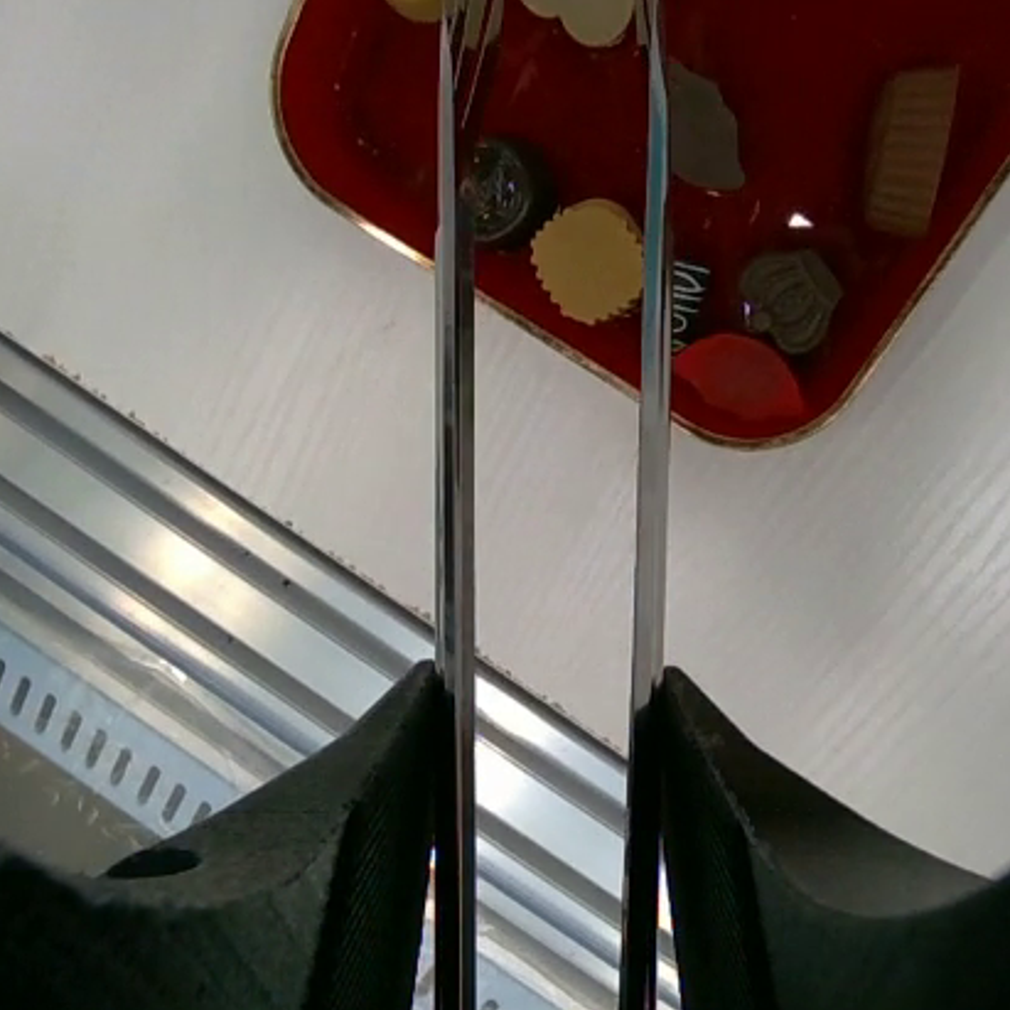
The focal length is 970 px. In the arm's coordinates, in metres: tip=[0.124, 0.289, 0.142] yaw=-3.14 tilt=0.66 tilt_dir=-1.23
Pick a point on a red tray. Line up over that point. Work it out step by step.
Red tray: at (799, 57)
Going straight down, the gripper lands at: (672, 524)
Gap right in the picture: about 0.028 m
Gap up in the picture: about 0.118 m
Picture right, in the arm's axes = (cos(yaw), sin(yaw)) = (cos(-3.14), sin(-3.14)) = (-1.000, -0.002)
Picture up, in the arm's axes = (-sin(yaw), cos(yaw)) = (0.002, -1.000)
Move = gap right * picture right + gap up * picture up = 0.028 * (-1.000, -0.002) + 0.118 * (0.002, -1.000) = (-0.028, -0.118) m
New position = tip + move = (0.124, 0.289) + (-0.028, -0.118) = (0.096, 0.171) m
Length of the move = sqrt((-0.028)^2 + (-0.118)^2) = 0.121 m
Lined up already (within 0.02 m)? 0.121 >= 0.02, so no
